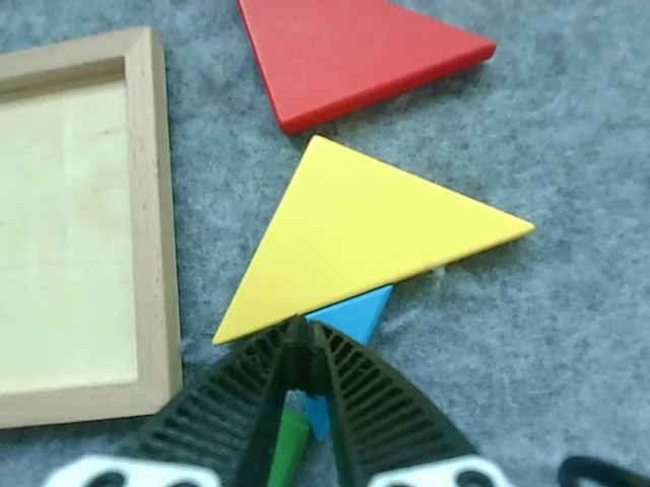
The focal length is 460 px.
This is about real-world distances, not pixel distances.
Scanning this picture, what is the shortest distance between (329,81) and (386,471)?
4.13 inches

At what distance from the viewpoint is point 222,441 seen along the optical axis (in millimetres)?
82

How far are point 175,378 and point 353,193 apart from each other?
0.074 metres

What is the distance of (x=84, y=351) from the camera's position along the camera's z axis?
140mm

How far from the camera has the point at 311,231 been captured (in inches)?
5.12

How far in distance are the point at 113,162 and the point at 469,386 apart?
0.423 feet

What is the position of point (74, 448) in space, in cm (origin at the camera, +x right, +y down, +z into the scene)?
(-7.9, 6.2, 13.9)

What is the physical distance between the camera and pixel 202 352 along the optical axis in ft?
0.453

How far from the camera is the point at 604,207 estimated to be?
0.423 feet

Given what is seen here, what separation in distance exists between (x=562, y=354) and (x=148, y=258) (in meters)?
0.120

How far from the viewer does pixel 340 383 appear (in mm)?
99

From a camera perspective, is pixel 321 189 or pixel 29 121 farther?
pixel 29 121

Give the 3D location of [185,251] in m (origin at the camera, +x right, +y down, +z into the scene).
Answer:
(-0.047, 0.002, 0.144)

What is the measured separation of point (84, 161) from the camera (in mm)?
150

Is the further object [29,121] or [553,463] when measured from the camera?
[29,121]

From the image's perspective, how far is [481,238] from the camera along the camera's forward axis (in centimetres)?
12.3

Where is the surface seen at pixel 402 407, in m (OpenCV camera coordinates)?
(0.013, 0.033, 0.093)

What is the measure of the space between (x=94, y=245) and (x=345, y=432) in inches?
4.11

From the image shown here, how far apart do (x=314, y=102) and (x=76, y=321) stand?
0.099 metres

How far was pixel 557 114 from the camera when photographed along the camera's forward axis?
0.442 feet
